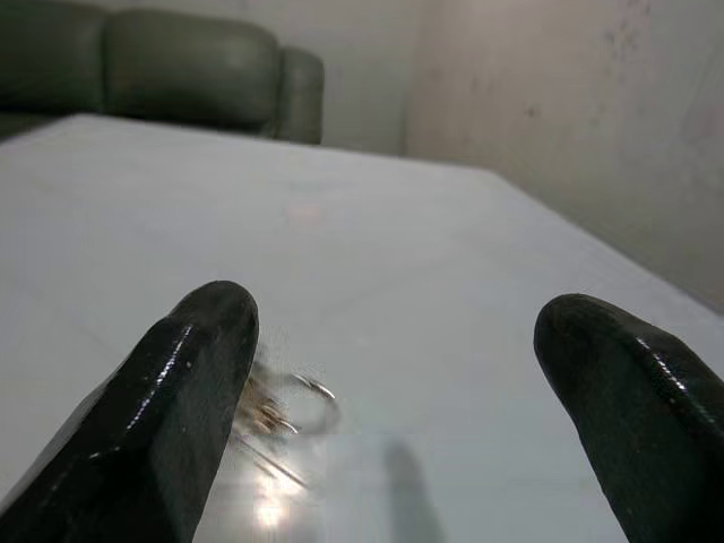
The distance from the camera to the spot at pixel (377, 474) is 21cm.
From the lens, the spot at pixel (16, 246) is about 35cm away.
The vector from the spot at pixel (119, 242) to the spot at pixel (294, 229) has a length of 16cm.
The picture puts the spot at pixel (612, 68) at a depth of 82cm.
